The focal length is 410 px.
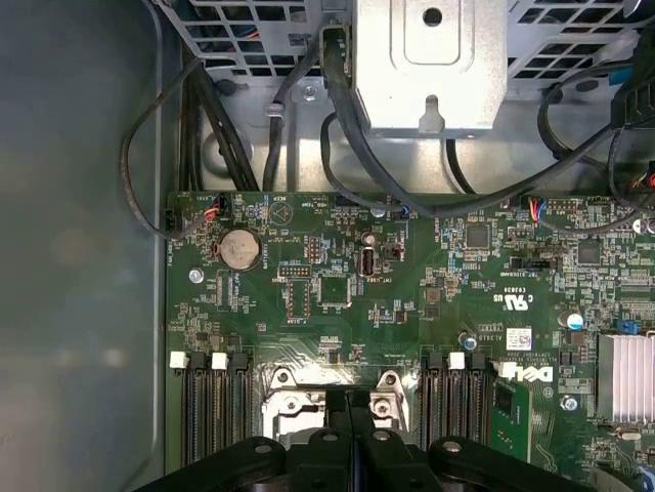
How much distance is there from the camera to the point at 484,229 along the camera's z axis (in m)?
0.210

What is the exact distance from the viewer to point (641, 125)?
158mm

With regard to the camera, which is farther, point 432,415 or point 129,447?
point 432,415

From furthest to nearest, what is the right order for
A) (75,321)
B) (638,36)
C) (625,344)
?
(625,344) → (638,36) → (75,321)

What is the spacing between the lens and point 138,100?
186 millimetres

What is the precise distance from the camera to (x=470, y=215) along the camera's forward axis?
0.210 m

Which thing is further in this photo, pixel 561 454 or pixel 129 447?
pixel 561 454

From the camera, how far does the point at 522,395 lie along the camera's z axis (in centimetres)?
17.9

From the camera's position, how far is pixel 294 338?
212 millimetres

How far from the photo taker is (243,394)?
21.0 cm

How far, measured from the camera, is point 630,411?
0.658ft

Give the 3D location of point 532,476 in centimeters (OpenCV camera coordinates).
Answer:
(4.8, 5.2, 9.3)

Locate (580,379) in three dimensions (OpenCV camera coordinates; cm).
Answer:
(13.3, 6.7, 20.9)

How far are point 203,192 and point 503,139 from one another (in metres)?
0.165

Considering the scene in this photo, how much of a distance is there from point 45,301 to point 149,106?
0.111 metres

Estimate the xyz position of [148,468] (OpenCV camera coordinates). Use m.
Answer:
(-0.088, 0.109, 0.200)

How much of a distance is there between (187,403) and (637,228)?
250 mm

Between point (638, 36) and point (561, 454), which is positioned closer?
point (638, 36)

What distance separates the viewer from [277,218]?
0.696 feet

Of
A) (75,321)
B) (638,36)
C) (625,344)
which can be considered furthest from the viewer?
(625,344)

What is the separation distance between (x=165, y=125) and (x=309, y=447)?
17.7cm

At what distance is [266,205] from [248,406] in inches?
4.13

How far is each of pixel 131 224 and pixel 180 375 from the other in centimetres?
8.2
